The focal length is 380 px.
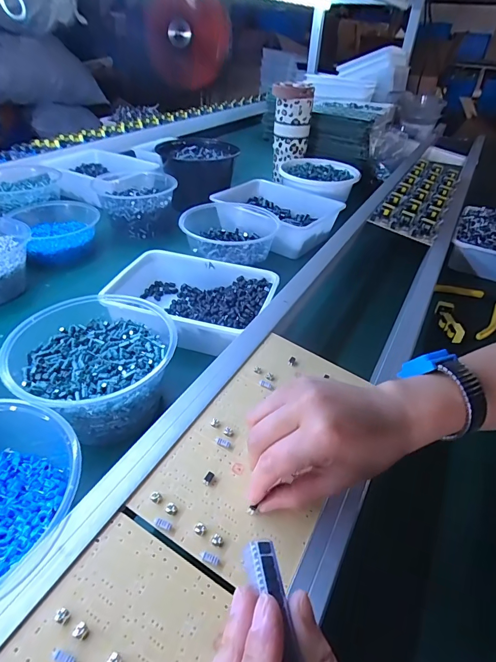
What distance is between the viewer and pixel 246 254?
0.568m

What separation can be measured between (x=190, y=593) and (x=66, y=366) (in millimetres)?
220

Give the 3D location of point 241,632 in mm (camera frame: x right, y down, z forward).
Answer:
(-3, 112, 141)

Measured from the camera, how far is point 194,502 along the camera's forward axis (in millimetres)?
247

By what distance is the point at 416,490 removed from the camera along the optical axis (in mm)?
324

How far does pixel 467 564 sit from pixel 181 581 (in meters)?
0.230

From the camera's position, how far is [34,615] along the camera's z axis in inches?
7.54

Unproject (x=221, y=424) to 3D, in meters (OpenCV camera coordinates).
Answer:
(-0.021, 0.072, 0.292)

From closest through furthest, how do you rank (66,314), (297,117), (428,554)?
1. (428,554)
2. (66,314)
3. (297,117)

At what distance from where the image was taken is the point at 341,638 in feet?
0.960

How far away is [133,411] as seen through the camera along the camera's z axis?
0.335 m

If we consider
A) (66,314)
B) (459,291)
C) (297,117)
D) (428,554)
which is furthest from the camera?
(297,117)

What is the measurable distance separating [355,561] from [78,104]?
244.3 centimetres

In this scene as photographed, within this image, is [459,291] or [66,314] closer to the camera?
[66,314]

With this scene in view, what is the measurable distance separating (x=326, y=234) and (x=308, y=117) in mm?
366

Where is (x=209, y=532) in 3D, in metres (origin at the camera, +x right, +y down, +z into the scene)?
(-0.024, 0.125, 0.235)

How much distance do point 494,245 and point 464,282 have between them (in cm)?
7.5

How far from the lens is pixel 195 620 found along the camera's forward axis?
0.203m

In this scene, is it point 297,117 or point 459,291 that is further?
point 297,117

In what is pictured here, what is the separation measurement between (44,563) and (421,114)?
154.7 cm

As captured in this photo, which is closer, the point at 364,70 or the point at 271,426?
the point at 271,426

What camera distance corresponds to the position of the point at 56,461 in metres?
0.295

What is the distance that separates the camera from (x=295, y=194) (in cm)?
73.5
